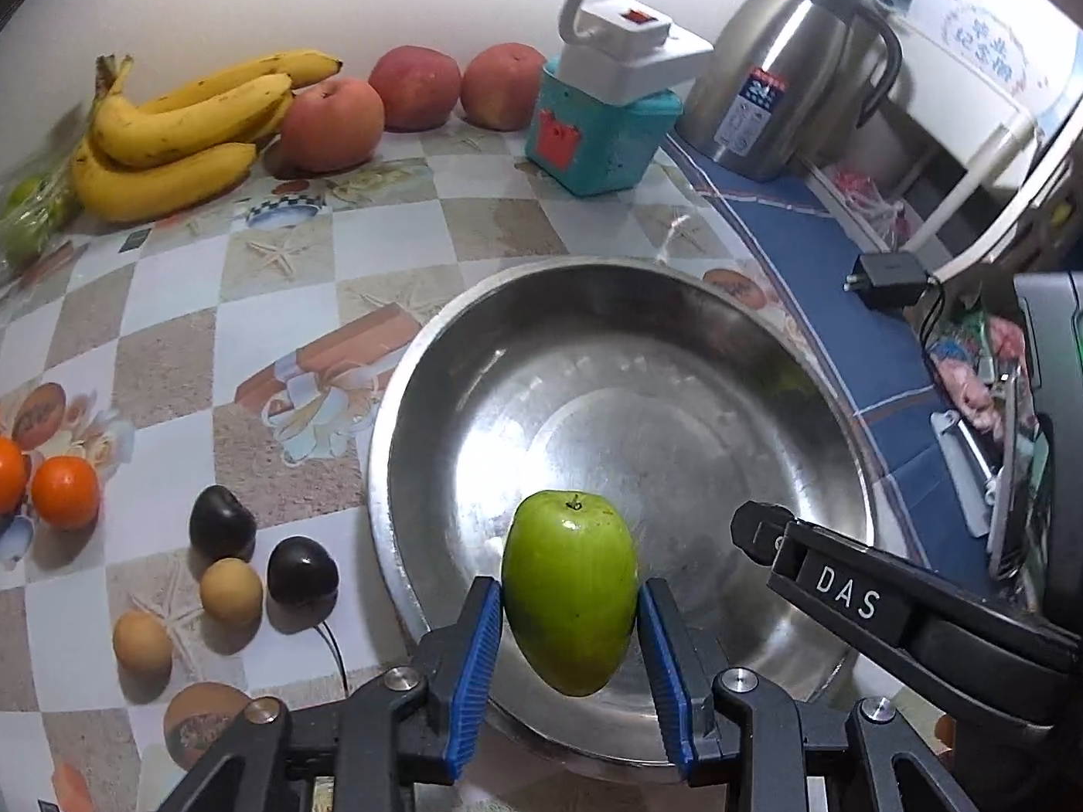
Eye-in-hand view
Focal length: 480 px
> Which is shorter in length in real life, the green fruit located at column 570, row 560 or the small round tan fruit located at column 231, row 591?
small round tan fruit
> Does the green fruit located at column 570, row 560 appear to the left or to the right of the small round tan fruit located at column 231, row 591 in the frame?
right
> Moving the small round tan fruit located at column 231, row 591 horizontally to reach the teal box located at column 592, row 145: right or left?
right
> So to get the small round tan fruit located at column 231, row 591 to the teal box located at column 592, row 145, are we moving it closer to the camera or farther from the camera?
farther
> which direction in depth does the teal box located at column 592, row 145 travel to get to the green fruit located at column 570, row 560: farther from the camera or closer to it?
closer
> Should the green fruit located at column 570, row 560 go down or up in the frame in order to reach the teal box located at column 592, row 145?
up
